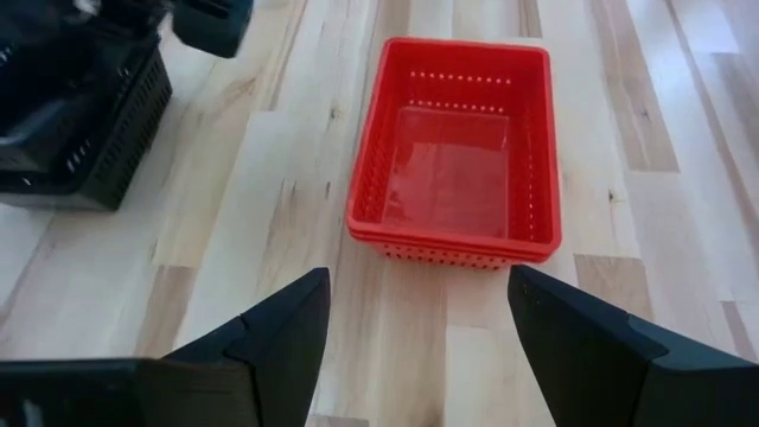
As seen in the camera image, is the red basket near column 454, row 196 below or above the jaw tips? Above
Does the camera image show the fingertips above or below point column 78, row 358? Above
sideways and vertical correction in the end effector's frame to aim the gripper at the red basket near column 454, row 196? 4.3 centimeters to the right, 2.9 centimeters down
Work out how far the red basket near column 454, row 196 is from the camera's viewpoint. About 29.1 centimeters
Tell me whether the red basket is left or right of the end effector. Right
